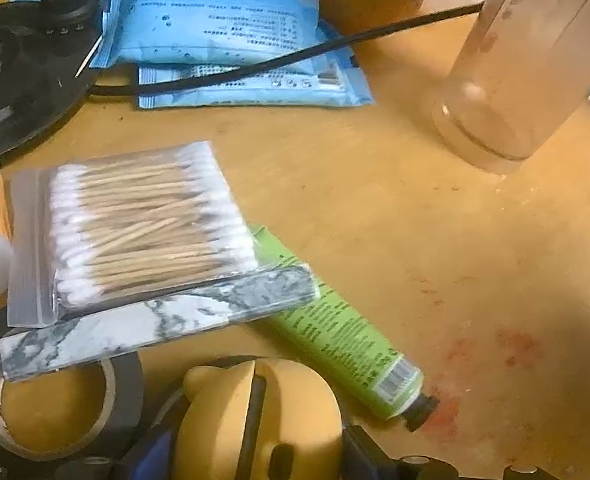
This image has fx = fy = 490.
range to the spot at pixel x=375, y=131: 260 mm
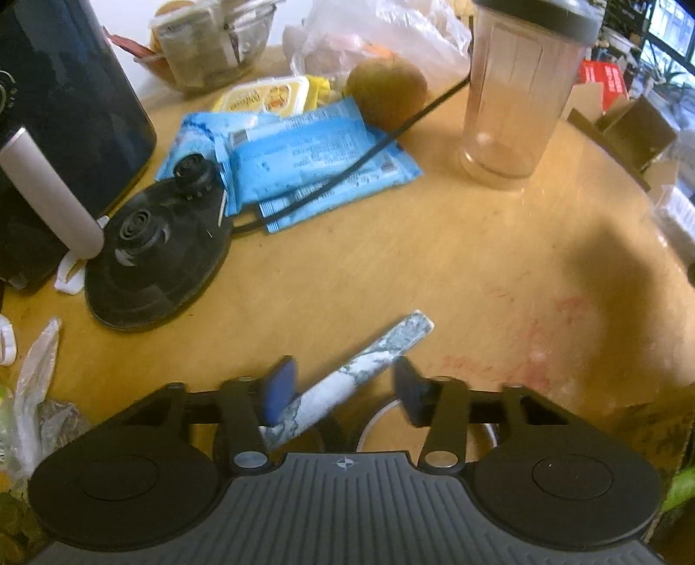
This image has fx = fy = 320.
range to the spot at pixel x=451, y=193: 215 mm
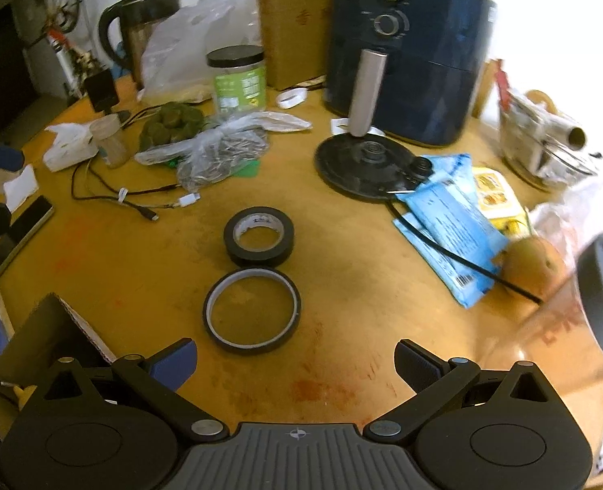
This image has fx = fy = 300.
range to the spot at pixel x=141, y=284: 284 mm
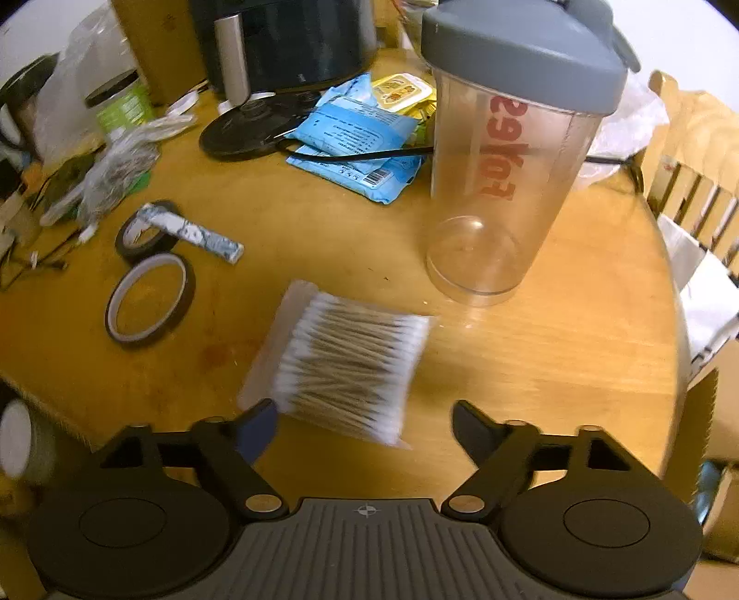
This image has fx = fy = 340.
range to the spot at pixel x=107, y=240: 277 mm
